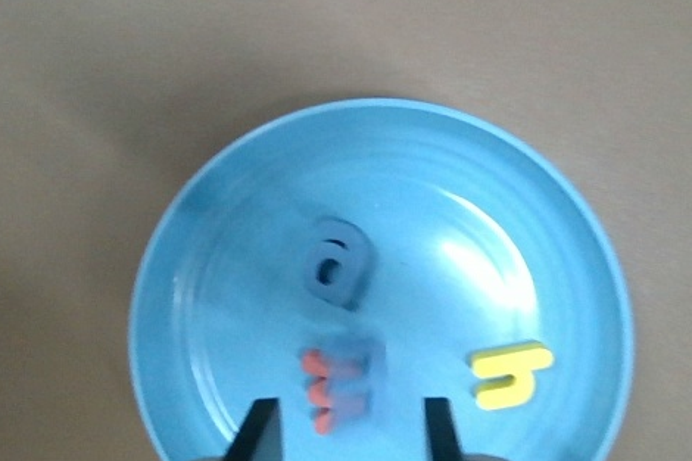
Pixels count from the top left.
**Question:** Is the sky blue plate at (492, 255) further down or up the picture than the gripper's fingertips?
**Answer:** up

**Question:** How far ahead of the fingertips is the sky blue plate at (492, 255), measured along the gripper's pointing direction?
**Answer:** 7.7 cm

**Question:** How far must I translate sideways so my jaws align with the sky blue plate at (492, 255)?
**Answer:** 5.4 cm to the right

